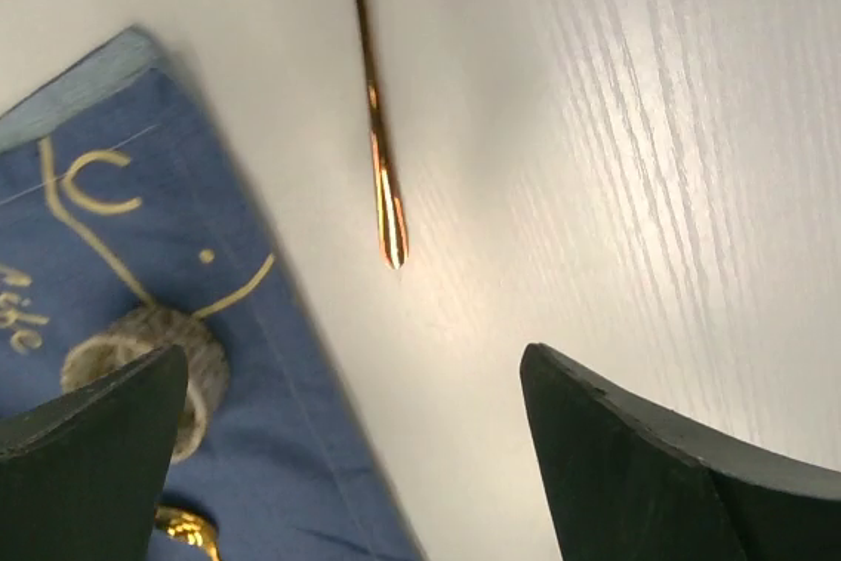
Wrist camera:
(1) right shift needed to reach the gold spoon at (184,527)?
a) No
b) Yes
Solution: a) No
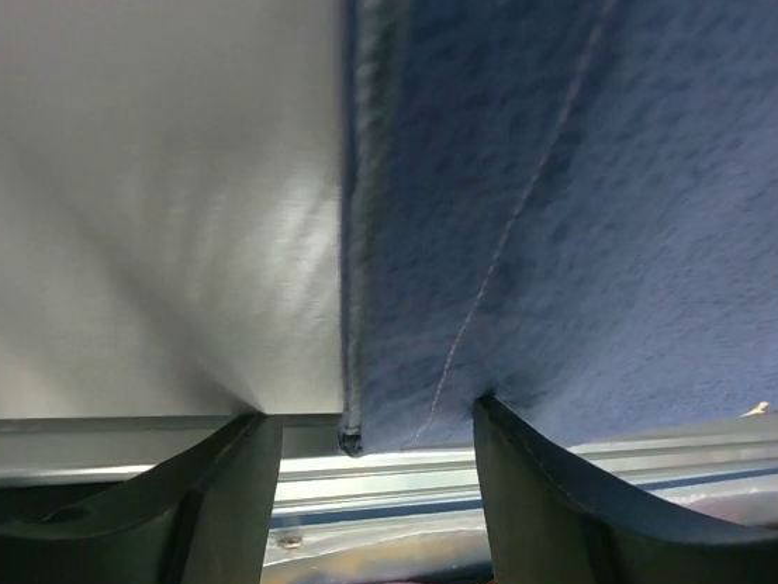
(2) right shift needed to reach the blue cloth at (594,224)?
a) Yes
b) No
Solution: a) Yes
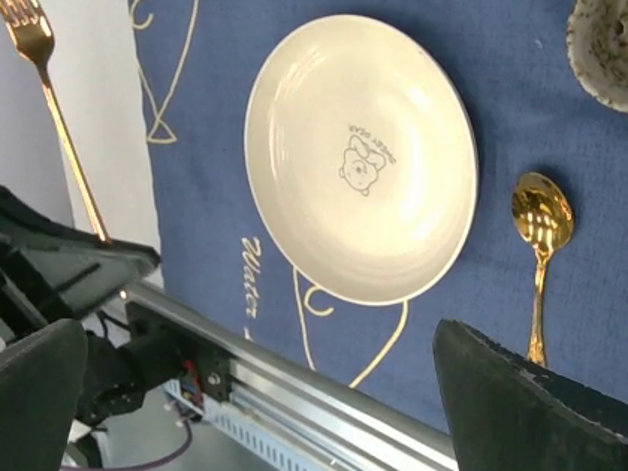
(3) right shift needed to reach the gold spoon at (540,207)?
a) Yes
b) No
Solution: a) Yes
